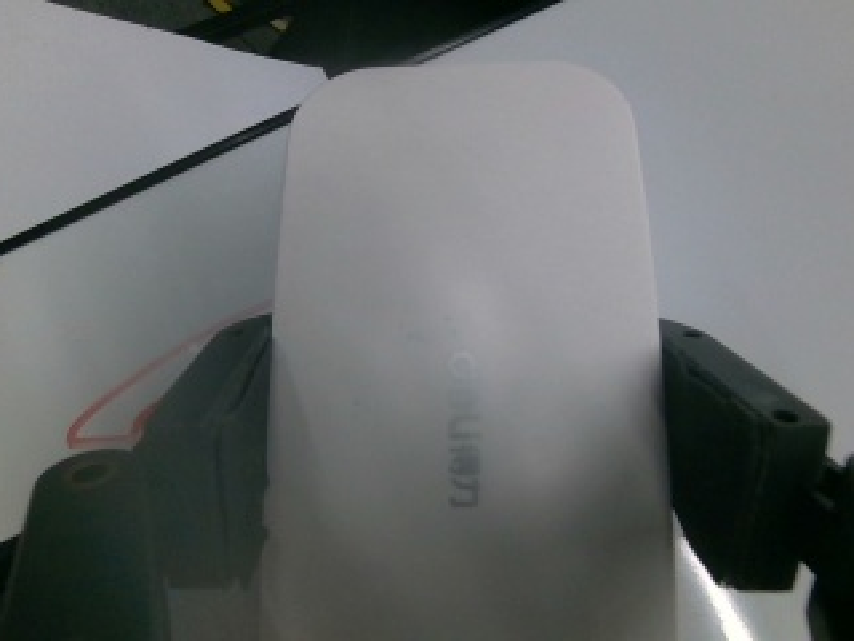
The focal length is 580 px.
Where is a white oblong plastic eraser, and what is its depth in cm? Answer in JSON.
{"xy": [468, 508], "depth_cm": 8.1}
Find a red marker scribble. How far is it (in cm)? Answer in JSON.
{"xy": [113, 393], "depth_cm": 12.5}
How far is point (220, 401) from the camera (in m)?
0.07
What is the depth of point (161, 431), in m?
0.07
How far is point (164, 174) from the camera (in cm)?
13.3
